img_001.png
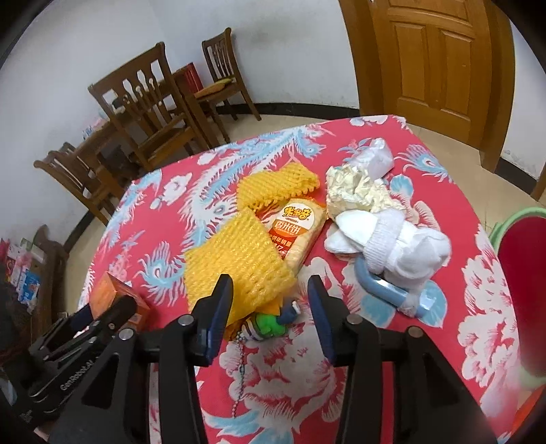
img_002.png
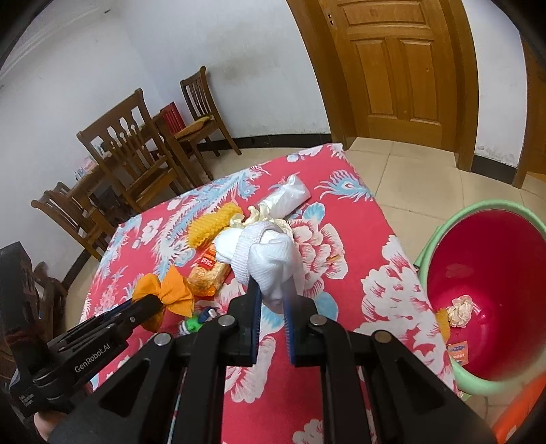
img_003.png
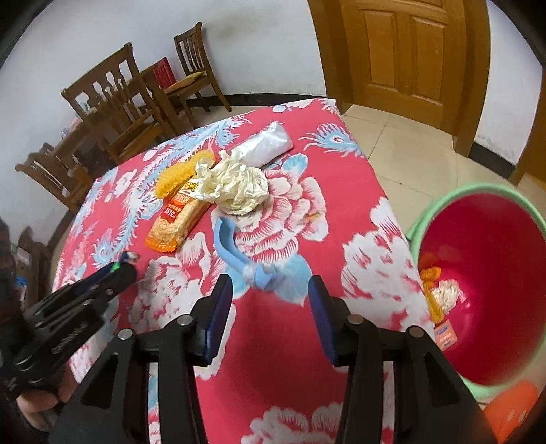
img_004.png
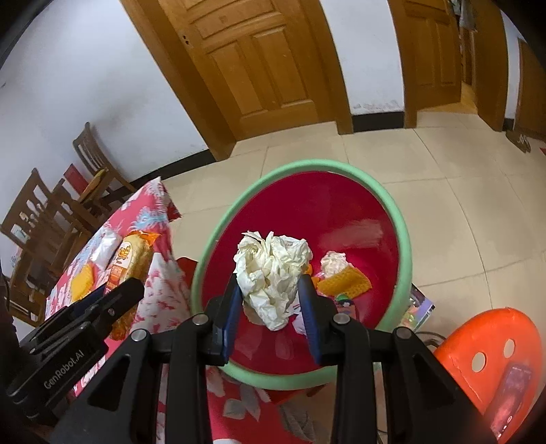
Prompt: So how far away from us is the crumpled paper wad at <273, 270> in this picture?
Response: Approx. 11.3 cm.

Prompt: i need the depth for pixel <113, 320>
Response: Approx. 9.9 cm.

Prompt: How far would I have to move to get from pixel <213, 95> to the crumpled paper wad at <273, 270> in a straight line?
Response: Approx. 153.8 cm.

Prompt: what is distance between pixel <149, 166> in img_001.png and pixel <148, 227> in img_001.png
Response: Approx. 86.3 cm.

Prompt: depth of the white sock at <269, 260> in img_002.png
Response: Approx. 11.2 cm.

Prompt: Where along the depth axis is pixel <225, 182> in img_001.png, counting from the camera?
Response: Approx. 28.1 cm.

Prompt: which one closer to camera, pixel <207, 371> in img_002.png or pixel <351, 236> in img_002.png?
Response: Pixel <207, 371> in img_002.png.

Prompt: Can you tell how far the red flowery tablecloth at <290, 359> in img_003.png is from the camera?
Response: Approx. 11.9 cm.

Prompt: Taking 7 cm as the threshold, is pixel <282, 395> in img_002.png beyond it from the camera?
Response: Yep.

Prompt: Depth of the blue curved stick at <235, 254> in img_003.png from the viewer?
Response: Approx. 16.0 cm.

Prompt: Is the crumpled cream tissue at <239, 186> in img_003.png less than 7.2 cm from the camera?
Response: Nope.

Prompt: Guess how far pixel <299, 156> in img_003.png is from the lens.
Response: Approx. 22.7 cm.

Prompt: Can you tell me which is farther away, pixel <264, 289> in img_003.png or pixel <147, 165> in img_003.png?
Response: Pixel <147, 165> in img_003.png.

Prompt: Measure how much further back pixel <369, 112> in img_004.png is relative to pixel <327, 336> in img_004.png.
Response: Approx. 94.8 cm.

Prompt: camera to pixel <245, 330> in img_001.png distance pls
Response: Approx. 13.6 cm.

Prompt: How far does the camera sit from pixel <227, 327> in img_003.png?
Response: Approx. 14.1 cm.

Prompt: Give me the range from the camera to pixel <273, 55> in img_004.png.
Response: Approx. 97.8 cm.

